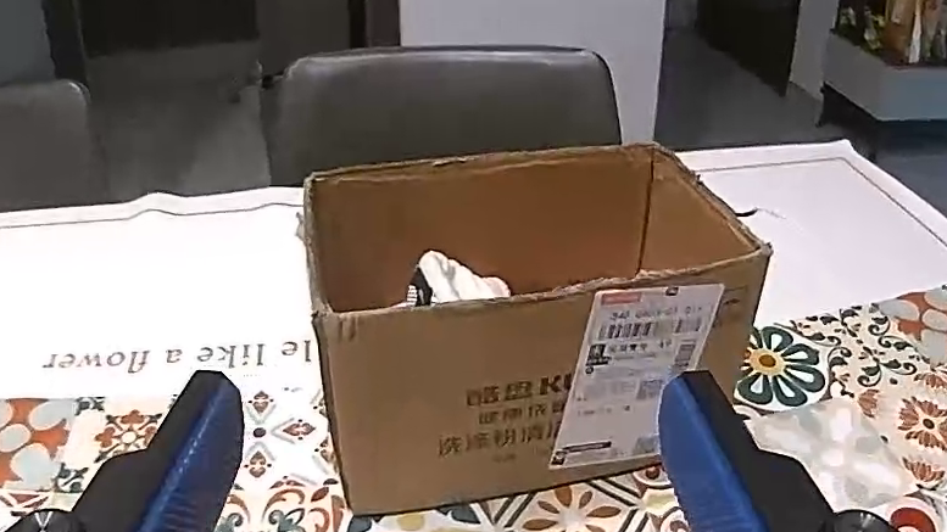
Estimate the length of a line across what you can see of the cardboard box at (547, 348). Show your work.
Actual size ~ 20.3 cm
Opposite edges: (527, 153), (562, 482)
Size in pixels = sqrt((562 - 527)**2 + (482 - 153)**2) = 331 px
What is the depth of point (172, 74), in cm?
312.0
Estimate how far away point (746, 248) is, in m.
0.381
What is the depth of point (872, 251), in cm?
62.7
